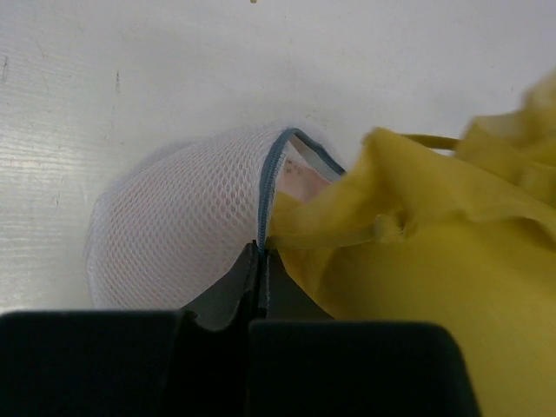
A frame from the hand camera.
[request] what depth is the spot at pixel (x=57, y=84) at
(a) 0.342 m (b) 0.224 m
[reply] (b)
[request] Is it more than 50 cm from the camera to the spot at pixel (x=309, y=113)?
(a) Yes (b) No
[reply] (b)
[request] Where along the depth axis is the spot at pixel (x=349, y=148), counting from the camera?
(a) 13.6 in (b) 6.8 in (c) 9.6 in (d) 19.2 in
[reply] (a)
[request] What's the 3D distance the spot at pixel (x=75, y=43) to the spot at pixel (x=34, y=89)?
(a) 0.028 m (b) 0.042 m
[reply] (b)
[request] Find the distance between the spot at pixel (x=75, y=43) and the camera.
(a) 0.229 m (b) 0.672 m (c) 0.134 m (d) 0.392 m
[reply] (a)
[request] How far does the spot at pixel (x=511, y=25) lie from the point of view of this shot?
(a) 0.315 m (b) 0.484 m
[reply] (b)
